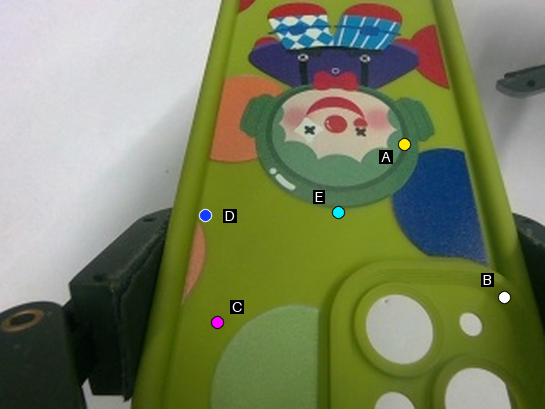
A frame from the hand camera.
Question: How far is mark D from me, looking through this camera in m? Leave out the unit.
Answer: 0.079

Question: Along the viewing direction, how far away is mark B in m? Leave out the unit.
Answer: 0.066

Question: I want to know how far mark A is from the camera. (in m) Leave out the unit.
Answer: 0.083

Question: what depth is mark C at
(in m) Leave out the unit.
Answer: 0.070

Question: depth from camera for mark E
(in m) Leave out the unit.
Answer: 0.077

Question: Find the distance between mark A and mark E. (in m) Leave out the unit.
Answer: 0.023

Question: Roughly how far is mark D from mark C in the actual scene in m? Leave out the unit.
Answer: 0.022

